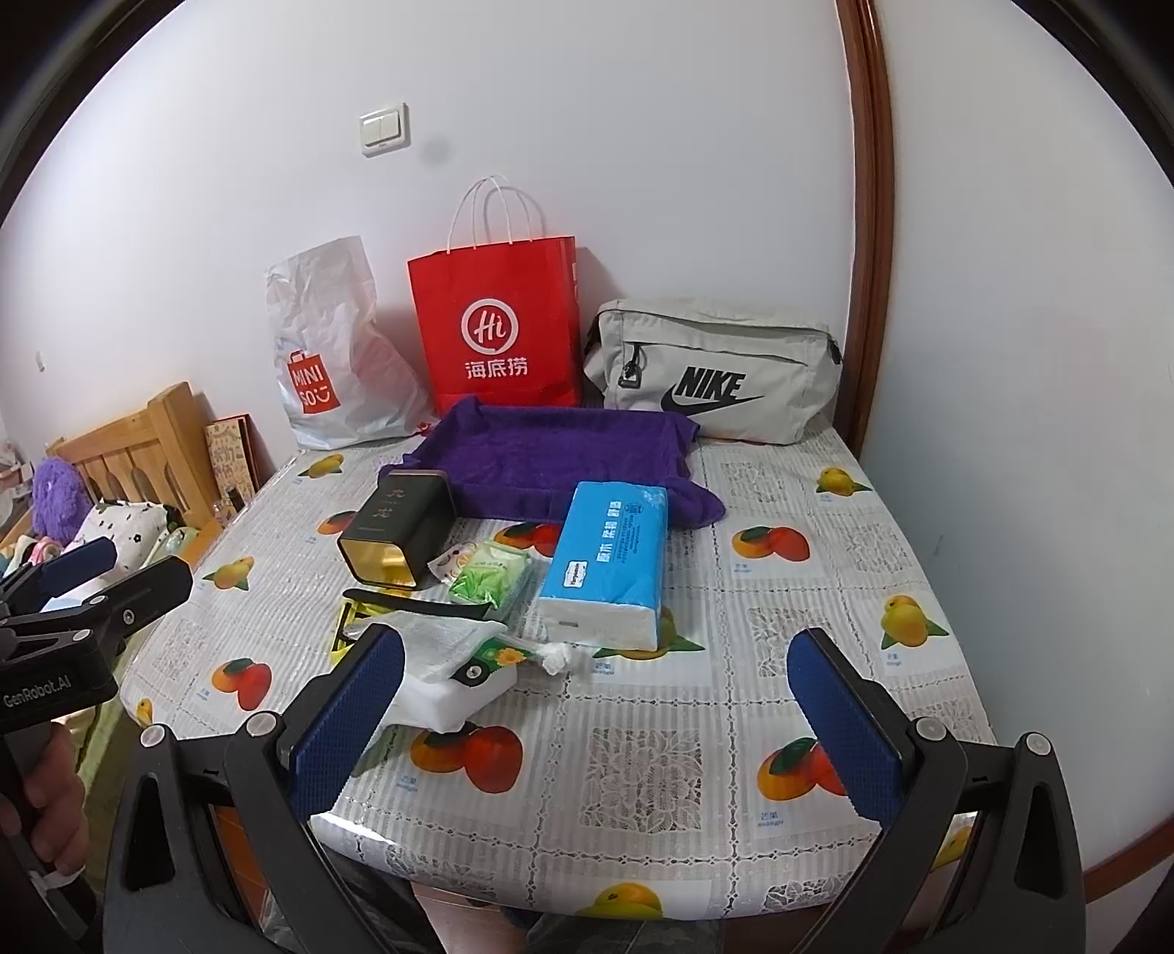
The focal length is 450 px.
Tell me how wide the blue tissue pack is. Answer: 3.5 in
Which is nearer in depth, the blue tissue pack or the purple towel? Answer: the blue tissue pack
